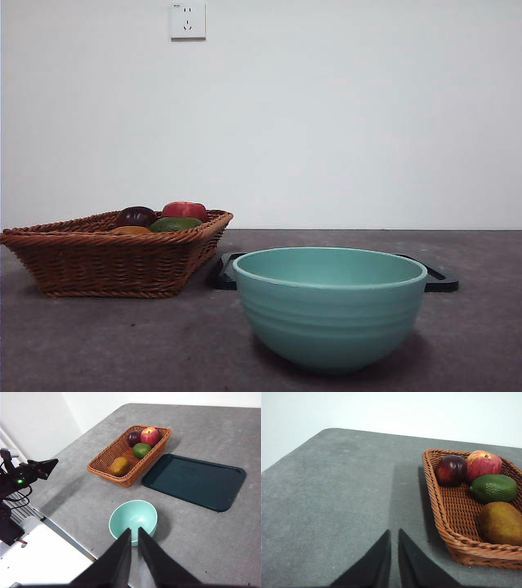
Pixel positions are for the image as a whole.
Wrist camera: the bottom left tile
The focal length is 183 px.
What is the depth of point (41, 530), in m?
0.57
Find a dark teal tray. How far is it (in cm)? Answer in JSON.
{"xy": [194, 479], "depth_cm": 54.0}
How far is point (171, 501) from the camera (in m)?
0.52
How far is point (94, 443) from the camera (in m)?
0.87
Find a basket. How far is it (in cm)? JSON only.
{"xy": [128, 454], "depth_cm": 71.5}
